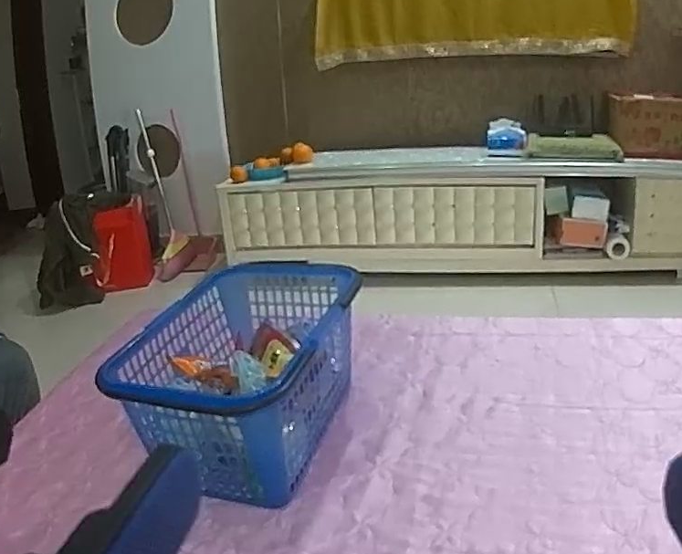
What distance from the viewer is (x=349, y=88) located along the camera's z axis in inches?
82.09

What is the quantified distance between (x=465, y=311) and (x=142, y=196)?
4.619ft

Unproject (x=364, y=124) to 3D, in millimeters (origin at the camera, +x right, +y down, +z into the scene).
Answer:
(82, -593, 2128)

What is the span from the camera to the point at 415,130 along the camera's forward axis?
2086 millimetres

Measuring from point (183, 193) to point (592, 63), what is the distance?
1.756m

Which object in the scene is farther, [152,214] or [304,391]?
[152,214]

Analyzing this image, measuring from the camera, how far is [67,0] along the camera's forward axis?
298.6cm

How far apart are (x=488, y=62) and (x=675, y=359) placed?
1.621 metres

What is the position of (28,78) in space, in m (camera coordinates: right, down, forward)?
(-2.172, -1.329, 3.212)

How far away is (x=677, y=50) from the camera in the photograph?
1689mm

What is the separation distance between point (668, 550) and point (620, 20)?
188.2 centimetres

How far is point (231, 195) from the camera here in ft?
6.510

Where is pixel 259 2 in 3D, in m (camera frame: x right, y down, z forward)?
(-0.357, -1.089, 2.036)

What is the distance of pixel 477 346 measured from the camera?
0.655 m

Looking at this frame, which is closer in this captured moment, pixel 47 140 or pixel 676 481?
pixel 676 481

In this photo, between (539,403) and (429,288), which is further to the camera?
(429,288)

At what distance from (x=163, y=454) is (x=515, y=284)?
1823 millimetres

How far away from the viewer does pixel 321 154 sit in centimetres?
208.0

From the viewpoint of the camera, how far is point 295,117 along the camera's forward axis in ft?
7.184

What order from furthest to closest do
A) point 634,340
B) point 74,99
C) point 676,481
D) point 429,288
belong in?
point 74,99
point 429,288
point 634,340
point 676,481

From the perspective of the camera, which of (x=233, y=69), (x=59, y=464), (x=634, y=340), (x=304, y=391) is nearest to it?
(x=304, y=391)

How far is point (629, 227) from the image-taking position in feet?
5.571
